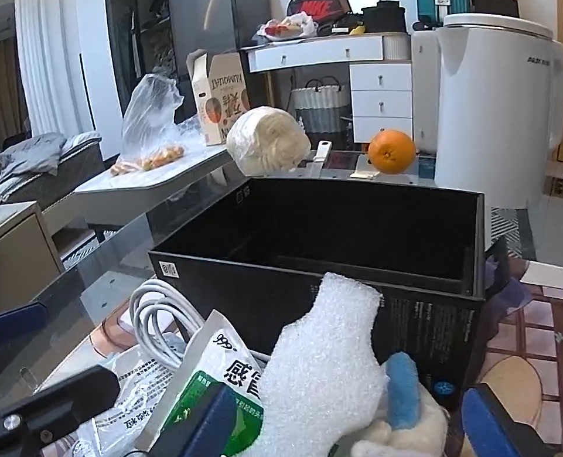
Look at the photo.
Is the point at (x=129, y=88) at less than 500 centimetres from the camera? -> yes
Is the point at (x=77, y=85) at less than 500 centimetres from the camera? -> yes
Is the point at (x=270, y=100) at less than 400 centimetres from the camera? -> yes
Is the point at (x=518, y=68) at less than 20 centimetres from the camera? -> no
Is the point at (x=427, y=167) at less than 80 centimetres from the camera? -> yes
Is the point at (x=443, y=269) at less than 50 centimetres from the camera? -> yes
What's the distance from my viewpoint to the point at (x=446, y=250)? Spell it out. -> twenty-three centimetres
